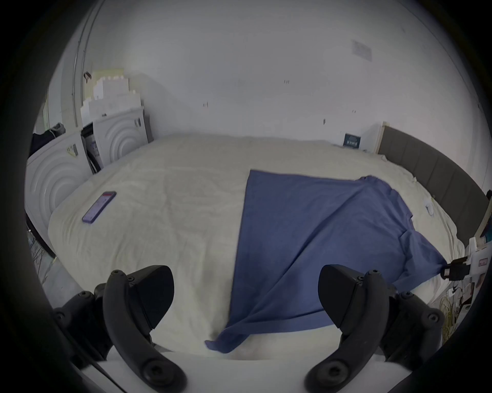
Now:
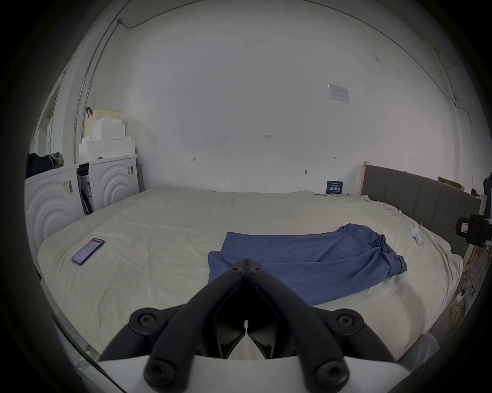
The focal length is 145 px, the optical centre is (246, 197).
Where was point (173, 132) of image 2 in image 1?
[181, 78]
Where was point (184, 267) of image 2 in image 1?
[208, 205]
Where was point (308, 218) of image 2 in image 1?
[329, 164]
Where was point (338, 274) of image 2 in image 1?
[363, 219]
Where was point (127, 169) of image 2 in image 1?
[134, 121]
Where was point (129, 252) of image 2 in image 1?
[144, 197]
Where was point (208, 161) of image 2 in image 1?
[221, 105]
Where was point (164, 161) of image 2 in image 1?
[173, 109]
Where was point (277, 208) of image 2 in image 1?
[297, 152]
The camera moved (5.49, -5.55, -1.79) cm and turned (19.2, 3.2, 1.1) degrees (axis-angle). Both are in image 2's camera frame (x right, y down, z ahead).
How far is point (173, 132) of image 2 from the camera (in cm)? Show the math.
Match in image 1: (181, 78)
Lens distortion: too large to triangulate
Estimated depth ≈ 114.3 cm
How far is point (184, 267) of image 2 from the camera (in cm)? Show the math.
Match in image 1: (208, 205)
Lens distortion: too large to triangulate
Estimated depth ≈ 34.9 cm
